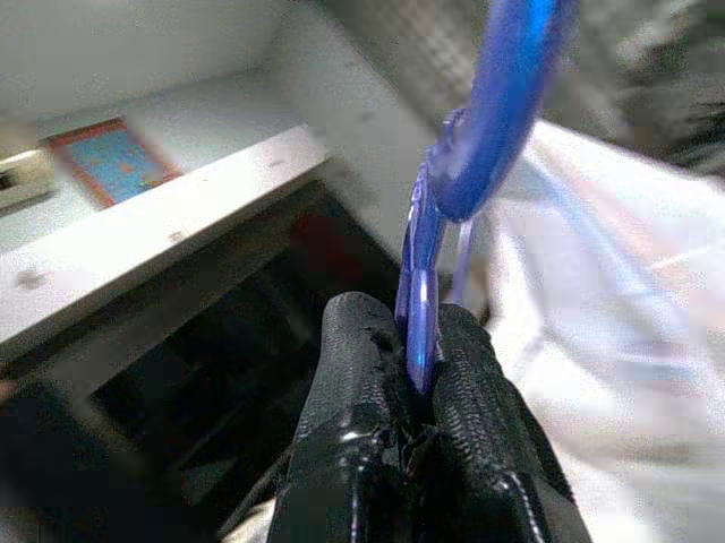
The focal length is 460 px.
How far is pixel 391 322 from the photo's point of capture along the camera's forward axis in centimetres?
7.7

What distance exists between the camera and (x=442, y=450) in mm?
62

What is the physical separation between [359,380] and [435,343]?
16 mm

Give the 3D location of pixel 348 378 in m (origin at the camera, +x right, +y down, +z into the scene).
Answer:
(-0.002, 0.015, 0.064)

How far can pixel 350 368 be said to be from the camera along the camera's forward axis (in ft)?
0.214

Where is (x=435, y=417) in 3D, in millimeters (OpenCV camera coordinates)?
(11, 22, 68)

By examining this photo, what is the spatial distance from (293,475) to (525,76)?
2.16 inches

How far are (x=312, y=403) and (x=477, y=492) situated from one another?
24 millimetres

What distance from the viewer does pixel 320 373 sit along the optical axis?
70mm

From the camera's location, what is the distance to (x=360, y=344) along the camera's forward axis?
70 millimetres

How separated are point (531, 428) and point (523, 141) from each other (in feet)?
0.124

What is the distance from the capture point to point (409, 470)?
0.060 metres

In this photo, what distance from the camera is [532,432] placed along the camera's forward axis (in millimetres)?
61

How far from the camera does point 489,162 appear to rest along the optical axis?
5.4cm

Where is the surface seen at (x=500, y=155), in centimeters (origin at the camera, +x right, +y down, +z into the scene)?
(1.6, -1.4, 5.3)

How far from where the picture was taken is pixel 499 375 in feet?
0.225
